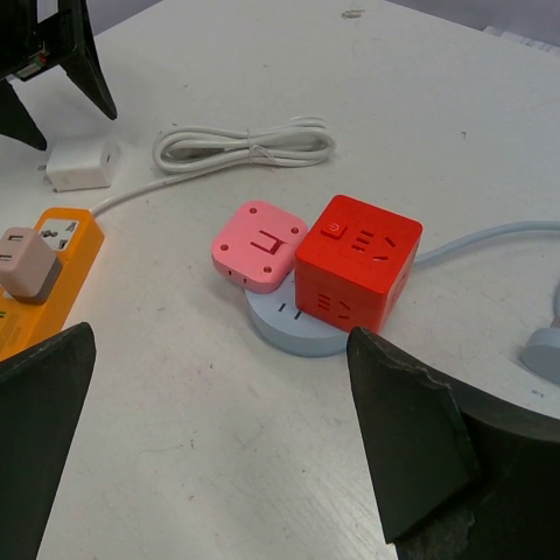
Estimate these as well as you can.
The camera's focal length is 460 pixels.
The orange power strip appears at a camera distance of 34.2cm.
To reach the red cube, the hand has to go right.
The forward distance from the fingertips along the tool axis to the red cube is 10.0cm.
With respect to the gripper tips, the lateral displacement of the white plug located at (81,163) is 14.8cm left.
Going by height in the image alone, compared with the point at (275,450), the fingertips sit higher.
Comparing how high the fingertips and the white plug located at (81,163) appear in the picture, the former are lower.
